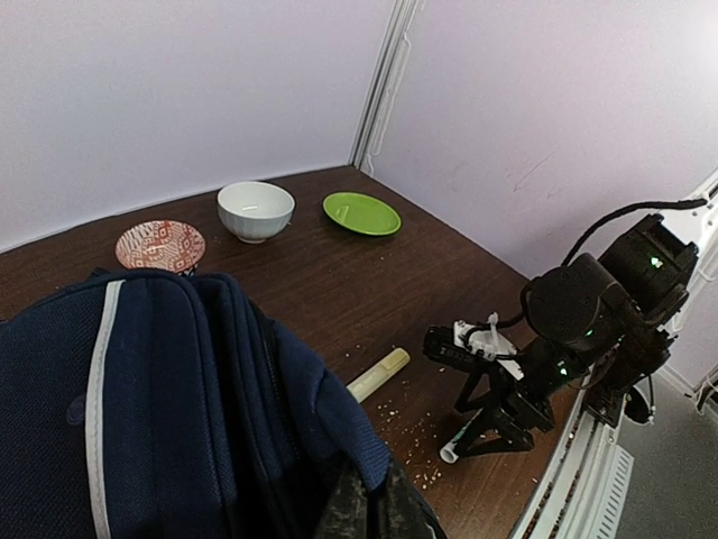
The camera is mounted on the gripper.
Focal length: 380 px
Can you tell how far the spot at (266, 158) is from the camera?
Approximately 29.9 inches.
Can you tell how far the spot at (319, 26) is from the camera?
Approximately 25.2 inches.
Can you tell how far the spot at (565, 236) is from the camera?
Approximately 28.3 inches.
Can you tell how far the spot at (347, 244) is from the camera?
Approximately 25.3 inches.
